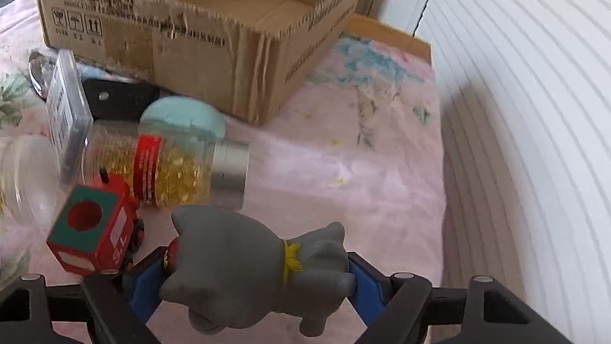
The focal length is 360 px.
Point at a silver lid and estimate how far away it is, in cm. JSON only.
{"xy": [231, 155], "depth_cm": 19.2}
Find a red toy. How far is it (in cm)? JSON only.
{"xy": [96, 232], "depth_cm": 14.2}
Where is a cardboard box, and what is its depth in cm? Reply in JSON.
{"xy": [220, 21], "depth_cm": 21.3}
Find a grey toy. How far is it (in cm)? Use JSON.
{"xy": [234, 271], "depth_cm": 11.1}
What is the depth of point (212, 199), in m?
0.192
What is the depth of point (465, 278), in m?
0.379
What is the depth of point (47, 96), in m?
0.237
